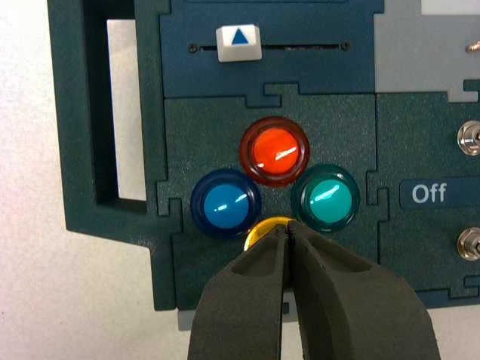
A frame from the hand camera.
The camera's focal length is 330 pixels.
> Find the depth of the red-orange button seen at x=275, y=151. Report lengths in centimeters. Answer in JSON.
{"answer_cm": 14.5}
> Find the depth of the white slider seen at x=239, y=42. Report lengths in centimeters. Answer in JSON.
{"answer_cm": 13.5}
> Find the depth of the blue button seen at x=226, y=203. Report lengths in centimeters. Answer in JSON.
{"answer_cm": 14.5}
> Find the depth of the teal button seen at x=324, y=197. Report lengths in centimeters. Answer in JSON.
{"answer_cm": 14.9}
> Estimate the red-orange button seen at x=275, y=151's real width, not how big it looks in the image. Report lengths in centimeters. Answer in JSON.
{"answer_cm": 3.2}
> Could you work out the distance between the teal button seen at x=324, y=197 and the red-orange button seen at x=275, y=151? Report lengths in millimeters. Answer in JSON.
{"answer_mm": 31}
